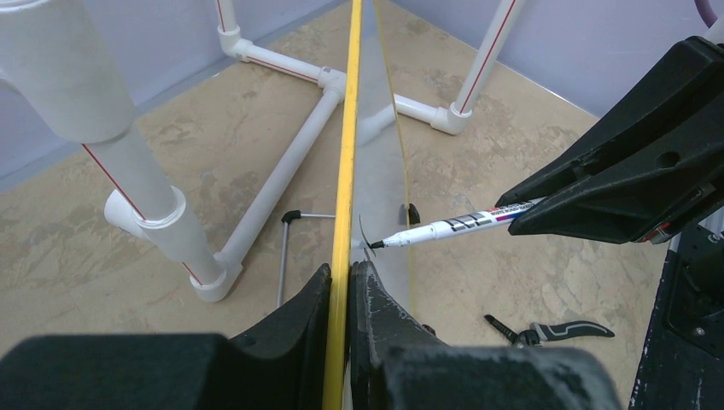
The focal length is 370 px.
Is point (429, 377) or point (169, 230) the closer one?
point (429, 377)

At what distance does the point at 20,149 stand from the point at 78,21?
434 mm

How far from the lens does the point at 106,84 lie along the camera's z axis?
0.146 meters

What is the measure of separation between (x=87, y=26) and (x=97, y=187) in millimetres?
380

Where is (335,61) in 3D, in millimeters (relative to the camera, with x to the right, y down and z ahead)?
(-56, -253, 633)

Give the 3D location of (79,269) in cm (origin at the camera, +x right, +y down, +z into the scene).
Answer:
(-30.6, 6.5, 38.6)

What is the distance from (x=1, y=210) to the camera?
40.6cm

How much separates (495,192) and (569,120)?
24.7cm

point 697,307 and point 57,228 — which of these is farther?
point 697,307

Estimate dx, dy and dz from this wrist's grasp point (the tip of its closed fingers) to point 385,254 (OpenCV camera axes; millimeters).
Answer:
(19, 5, 79)

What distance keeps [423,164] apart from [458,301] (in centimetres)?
20.4

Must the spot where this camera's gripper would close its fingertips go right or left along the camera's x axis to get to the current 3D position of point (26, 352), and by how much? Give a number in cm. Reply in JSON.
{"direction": "left", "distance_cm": 2.3}

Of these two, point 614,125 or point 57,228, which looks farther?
point 57,228

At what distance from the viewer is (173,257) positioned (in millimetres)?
272

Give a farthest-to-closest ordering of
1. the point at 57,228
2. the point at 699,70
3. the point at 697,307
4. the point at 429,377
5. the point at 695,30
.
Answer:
the point at 695,30 → the point at 697,307 → the point at 57,228 → the point at 699,70 → the point at 429,377

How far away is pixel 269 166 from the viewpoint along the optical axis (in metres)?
0.493

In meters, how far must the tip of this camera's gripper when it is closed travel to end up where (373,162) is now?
0.081

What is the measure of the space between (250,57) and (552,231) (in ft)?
1.753

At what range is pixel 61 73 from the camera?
13.1 cm

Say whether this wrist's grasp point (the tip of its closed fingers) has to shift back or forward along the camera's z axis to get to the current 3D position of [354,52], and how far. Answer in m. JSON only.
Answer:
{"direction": "forward", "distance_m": 0.051}

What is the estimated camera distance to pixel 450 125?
1.826ft

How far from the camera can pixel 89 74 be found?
0.453ft

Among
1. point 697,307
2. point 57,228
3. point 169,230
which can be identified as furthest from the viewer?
point 697,307

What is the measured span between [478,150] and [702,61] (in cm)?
40.2

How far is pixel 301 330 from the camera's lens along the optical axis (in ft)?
0.259

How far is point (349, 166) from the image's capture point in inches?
6.19

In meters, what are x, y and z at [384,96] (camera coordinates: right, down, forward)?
(0.012, -0.077, 0.254)
